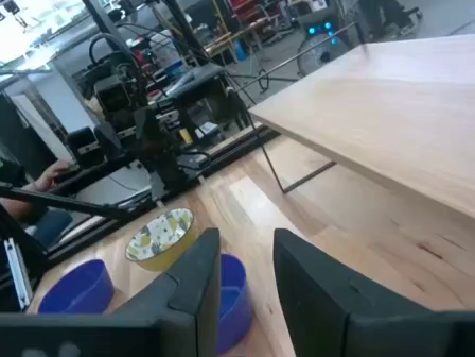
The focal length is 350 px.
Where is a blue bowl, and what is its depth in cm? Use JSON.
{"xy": [236, 306], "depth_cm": 32.6}
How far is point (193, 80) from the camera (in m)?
1.199
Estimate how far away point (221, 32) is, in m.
4.271
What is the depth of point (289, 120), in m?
0.365
